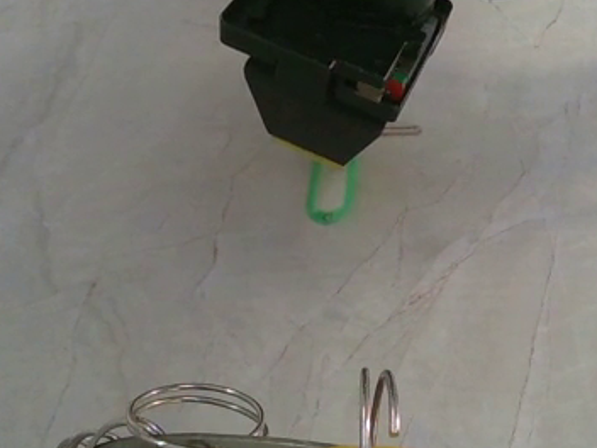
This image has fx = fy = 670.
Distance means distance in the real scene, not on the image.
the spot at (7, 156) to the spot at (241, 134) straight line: 12.0 cm
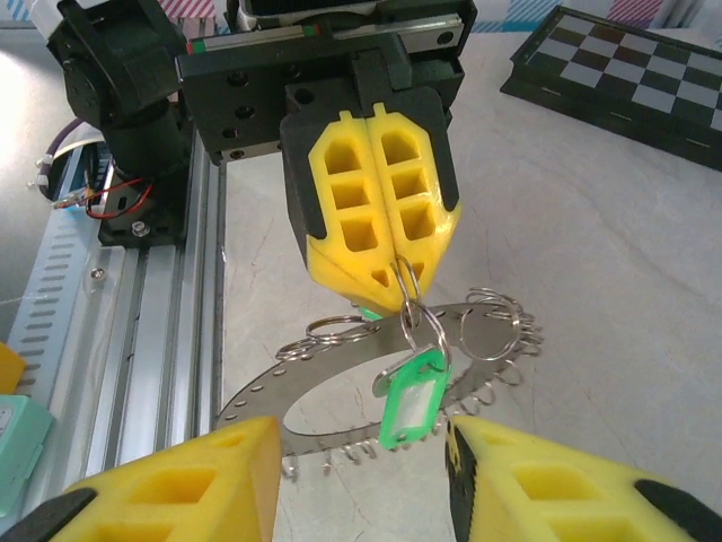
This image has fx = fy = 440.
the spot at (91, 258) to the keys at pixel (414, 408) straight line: 32.6 cm
